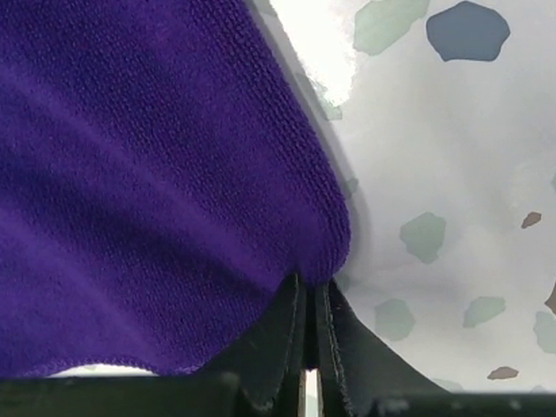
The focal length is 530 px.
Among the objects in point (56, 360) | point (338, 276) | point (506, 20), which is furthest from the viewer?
point (56, 360)

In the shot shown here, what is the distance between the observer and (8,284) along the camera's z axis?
17.4 cm

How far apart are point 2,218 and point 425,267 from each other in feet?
0.386

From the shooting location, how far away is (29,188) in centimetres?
14.7

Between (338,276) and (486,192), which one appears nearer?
(486,192)

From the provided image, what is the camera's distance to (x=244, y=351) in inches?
3.52

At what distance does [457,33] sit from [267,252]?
69mm

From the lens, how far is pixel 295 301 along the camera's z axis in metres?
0.117

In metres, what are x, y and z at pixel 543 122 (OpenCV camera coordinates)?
(0.056, -0.018, 0.108)

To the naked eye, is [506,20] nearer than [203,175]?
Yes

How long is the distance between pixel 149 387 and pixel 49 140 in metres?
0.121

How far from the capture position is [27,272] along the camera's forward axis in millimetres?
168

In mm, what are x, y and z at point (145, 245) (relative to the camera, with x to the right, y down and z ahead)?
(-36, 10, 148)

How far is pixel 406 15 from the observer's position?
0.106 metres

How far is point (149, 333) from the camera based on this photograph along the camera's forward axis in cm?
15.8

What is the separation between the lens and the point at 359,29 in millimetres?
110

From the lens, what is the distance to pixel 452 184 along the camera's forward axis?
122mm

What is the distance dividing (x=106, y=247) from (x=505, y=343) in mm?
113

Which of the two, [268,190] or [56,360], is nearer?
[268,190]

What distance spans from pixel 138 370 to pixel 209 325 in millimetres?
36

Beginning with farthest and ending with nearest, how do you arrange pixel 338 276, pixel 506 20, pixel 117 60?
pixel 338 276, pixel 117 60, pixel 506 20

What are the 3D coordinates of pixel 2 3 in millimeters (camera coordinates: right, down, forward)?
(-62, -47, 126)
